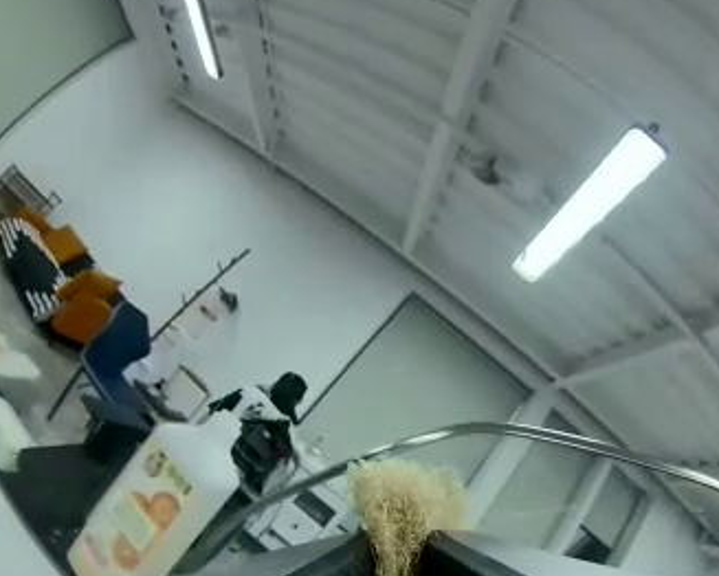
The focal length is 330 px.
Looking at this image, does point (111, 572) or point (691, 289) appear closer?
point (111, 572)

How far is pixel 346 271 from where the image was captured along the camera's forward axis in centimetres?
326.7

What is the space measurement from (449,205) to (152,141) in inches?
142.18

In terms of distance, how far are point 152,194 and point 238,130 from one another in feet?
3.846

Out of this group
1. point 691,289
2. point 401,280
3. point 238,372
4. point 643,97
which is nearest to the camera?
point 643,97

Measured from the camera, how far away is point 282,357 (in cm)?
284.7

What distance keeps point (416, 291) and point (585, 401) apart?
1983mm

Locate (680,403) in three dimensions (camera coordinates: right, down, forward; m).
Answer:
(2.629, 0.802, 1.904)

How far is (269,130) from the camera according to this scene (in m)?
3.475

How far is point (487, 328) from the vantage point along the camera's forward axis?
315.1 cm

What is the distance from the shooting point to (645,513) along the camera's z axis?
2.104 meters

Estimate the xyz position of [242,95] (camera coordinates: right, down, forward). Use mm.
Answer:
(-1243, -2085, 3440)

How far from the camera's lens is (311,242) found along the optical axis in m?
3.368

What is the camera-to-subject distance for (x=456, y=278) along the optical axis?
3.122 m

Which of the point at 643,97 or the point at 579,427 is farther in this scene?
the point at 579,427

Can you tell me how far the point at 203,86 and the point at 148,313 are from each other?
2814mm

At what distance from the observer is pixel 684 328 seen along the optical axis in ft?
4.721

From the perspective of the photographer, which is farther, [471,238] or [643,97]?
[471,238]

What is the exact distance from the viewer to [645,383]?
6.967 ft

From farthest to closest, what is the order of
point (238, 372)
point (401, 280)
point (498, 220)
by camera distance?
point (401, 280) → point (238, 372) → point (498, 220)

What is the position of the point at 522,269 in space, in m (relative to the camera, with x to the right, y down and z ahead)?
(1.054, -0.154, 2.064)

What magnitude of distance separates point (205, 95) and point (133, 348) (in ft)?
11.373

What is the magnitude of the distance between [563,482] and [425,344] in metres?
1.966
